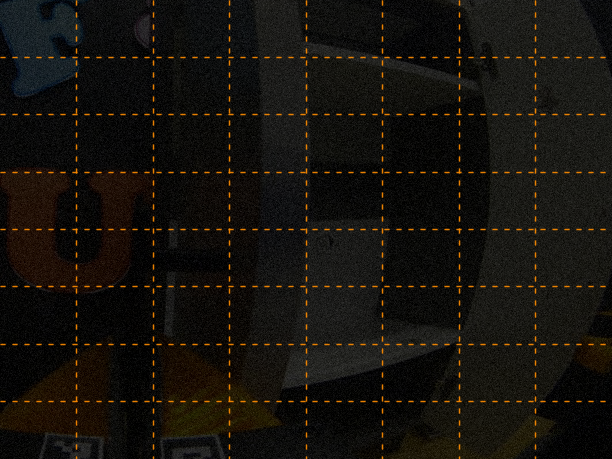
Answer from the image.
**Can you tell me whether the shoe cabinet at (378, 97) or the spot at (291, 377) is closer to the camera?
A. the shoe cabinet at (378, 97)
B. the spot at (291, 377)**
B

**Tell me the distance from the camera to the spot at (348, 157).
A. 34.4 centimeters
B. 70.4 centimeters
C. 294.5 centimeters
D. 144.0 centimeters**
B

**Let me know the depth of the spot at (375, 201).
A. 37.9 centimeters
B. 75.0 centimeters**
B

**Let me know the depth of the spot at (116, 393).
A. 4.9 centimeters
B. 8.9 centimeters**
B

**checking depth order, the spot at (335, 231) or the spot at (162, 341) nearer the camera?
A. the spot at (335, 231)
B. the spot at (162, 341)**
B

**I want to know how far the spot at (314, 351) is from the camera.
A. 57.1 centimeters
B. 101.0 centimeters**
A

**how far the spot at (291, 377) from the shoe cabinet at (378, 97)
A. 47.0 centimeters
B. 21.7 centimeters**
A

